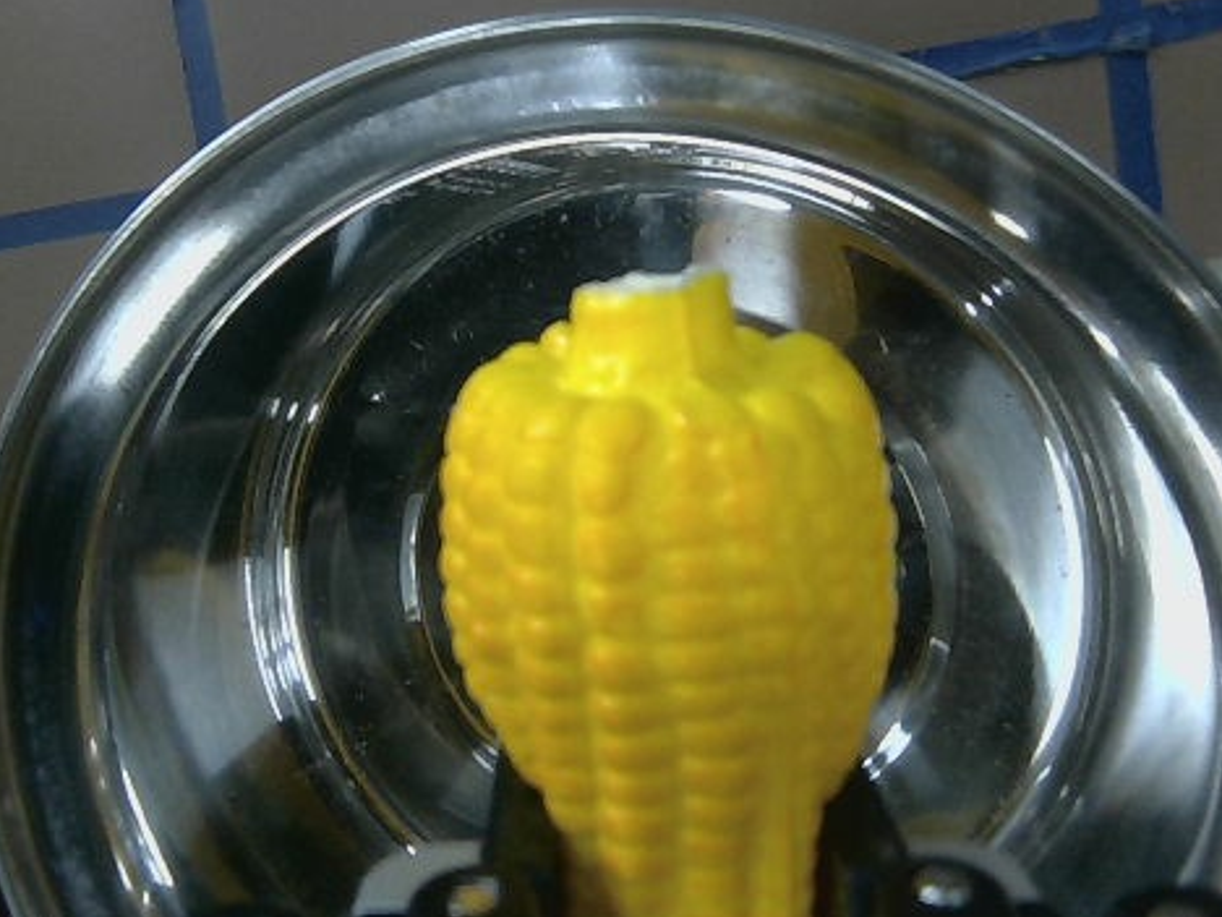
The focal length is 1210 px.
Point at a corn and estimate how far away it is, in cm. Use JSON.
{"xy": [667, 560], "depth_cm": 11.4}
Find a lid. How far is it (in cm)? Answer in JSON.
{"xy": [220, 317], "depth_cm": 22.3}
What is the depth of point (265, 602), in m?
0.28
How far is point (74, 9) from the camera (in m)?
0.34
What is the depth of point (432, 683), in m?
0.30
